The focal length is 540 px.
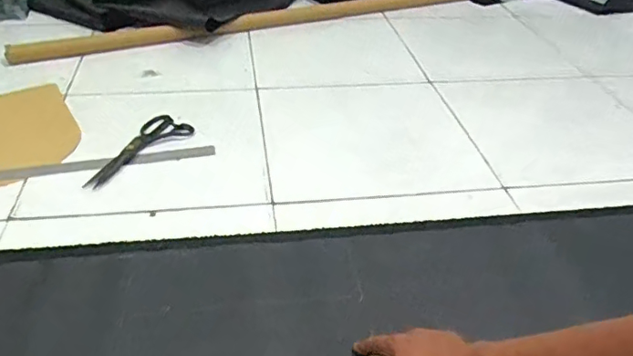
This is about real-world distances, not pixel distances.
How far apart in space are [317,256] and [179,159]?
1.108 feet

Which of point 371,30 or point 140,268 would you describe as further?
point 371,30

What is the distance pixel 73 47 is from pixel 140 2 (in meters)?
0.22

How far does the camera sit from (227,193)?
87.0 centimetres

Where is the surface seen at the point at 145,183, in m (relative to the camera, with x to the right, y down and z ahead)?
(-0.277, 0.010, 0.873)

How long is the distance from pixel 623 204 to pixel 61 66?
116.3 cm

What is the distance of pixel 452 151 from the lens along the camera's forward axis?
1.14 meters

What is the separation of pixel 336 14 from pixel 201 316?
101.4cm

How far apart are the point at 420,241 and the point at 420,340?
23.0 cm

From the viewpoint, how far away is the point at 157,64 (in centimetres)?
123.0

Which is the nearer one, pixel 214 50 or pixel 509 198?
pixel 509 198

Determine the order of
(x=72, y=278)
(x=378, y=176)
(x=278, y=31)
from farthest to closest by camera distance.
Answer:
(x=278, y=31) > (x=378, y=176) > (x=72, y=278)

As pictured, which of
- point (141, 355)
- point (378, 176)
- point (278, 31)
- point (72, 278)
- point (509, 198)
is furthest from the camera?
point (278, 31)

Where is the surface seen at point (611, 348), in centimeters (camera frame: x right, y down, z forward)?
(22.4, 12.9, 40.9)

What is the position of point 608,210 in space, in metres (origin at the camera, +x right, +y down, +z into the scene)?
(0.483, 0.054, 0.891)

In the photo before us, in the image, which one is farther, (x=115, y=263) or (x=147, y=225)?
(x=147, y=225)

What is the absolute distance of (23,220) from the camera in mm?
793

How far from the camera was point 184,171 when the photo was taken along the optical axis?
908 mm

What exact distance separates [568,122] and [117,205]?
38.25 inches

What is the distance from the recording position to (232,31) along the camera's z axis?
1390 mm

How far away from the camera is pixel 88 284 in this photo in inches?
27.60

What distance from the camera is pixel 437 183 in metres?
1.19

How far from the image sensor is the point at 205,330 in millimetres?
663
